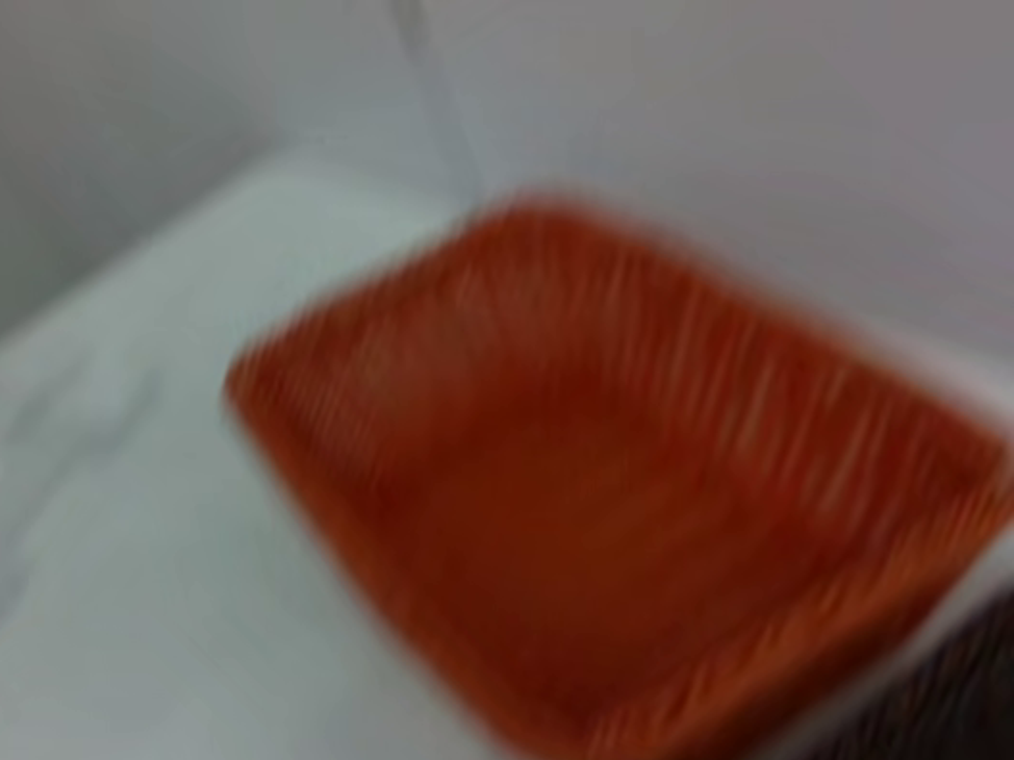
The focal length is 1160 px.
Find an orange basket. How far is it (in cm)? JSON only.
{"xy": [635, 505], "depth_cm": 52.7}
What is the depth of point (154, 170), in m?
1.07
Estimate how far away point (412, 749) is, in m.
0.47
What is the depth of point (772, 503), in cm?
49.9
